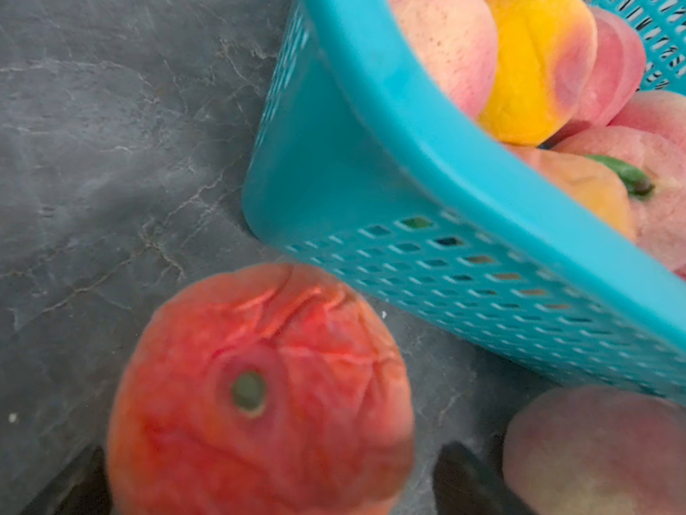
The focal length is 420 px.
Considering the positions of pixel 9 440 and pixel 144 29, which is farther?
pixel 144 29

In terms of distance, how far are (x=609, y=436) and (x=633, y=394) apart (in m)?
0.02

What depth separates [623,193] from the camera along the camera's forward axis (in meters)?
0.20

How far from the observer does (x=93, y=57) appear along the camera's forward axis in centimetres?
13.4

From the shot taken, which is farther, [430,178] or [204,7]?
[204,7]

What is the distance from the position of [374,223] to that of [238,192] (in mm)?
72

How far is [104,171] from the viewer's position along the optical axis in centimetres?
12.8

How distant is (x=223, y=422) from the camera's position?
0.245 feet

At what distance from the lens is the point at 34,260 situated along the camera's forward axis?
0.359ft

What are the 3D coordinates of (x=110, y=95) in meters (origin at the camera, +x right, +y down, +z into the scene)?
(-0.082, -0.053, 0.135)

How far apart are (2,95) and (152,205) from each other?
0.180 feet

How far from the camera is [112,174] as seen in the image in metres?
0.13

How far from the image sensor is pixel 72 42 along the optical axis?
0.427 ft

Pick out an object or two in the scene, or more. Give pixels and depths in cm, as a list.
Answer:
- teal basket (391,100): 5.3 cm
- red peach (260,429): 7.5 cm

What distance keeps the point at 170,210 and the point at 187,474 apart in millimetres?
91

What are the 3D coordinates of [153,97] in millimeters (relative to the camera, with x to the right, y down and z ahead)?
(-71, -56, 145)

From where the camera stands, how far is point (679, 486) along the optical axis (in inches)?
6.43

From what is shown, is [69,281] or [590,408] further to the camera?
[590,408]
